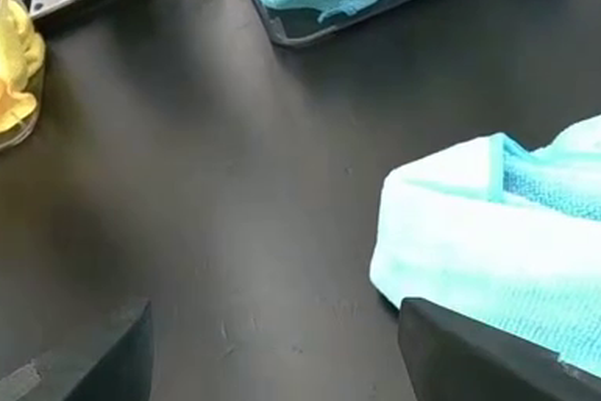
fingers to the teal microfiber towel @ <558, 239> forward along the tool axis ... 7 centimeters.
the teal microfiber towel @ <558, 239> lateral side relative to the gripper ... Right.
